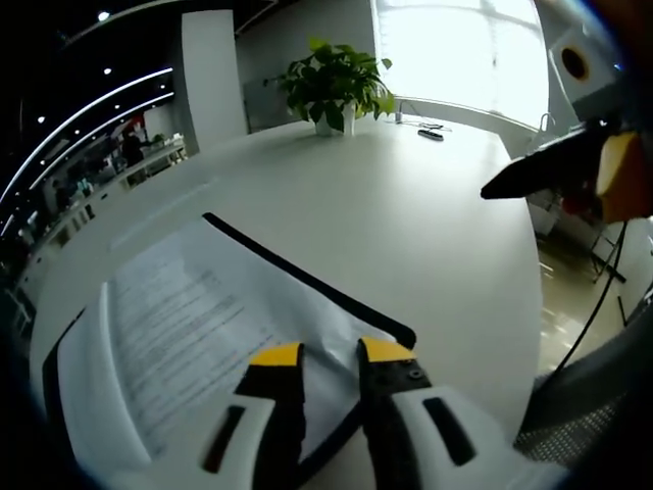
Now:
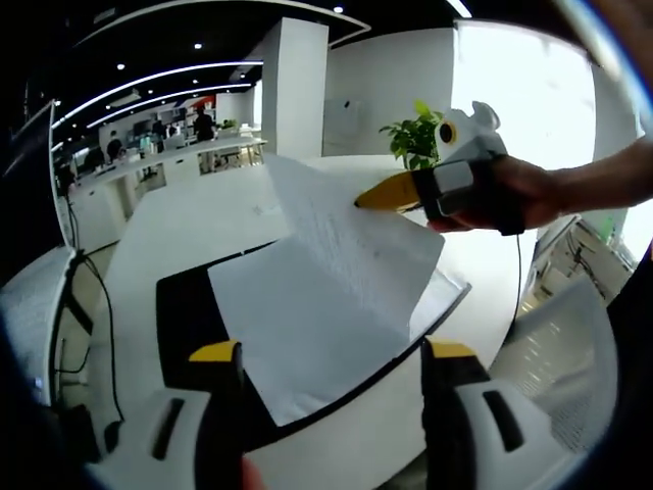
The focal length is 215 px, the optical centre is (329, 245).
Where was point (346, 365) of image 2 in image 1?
out of view
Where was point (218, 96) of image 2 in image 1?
[146, 113]
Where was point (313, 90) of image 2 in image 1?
[226, 78]
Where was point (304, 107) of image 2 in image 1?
[220, 98]
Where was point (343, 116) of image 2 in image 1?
[263, 96]
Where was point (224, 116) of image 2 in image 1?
[155, 132]
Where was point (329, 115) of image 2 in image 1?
[251, 100]
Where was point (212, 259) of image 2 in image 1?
[62, 334]
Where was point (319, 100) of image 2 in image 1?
[235, 87]
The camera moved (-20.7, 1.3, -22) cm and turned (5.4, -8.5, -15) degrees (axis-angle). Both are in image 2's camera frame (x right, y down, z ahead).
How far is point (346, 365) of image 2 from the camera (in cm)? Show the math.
Match in image 1: out of view, so can't triangulate
Depth by eye ≈ 21.3 cm
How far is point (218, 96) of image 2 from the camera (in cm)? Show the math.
Match in image 1: (146, 113)
Lens distortion: too large to triangulate
Depth by eye ≈ 489.9 cm
